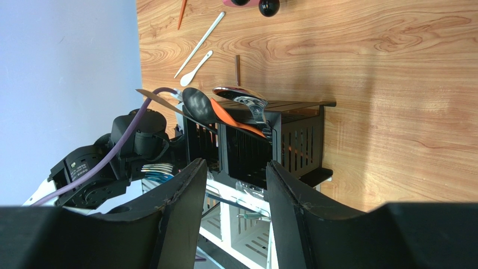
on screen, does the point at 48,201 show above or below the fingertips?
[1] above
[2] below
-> [2]
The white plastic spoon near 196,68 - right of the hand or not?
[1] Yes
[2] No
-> [2]
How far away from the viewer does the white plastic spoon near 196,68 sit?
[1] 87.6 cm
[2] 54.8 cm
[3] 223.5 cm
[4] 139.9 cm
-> [2]
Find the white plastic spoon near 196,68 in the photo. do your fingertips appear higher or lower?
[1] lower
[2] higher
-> [1]
